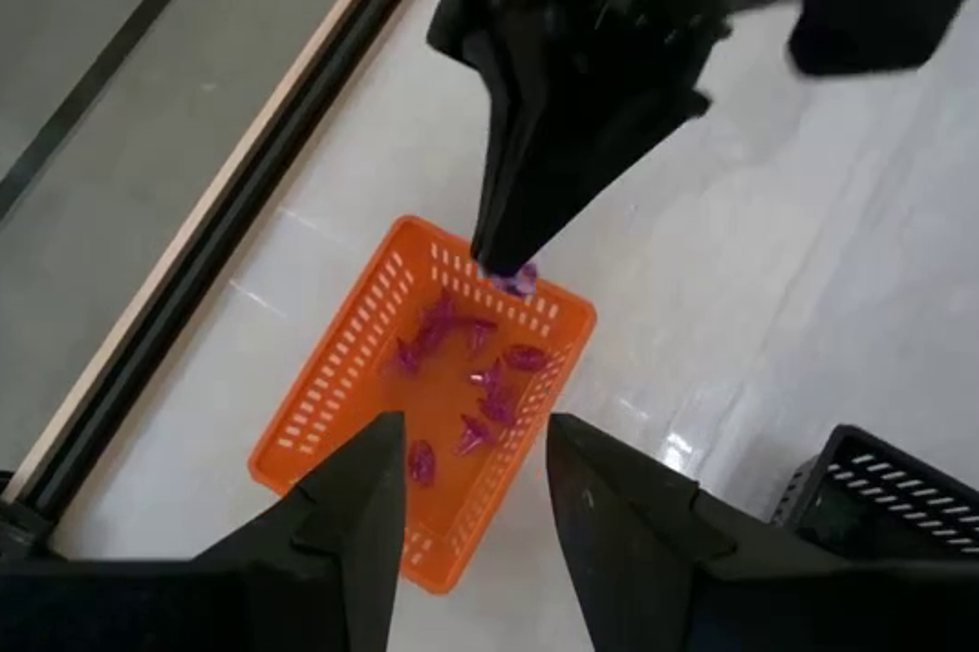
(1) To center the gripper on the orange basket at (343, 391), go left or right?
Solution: left
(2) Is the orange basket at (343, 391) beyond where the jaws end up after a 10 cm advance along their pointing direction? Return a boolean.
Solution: true
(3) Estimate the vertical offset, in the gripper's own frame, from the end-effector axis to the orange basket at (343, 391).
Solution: down by 8.7 cm
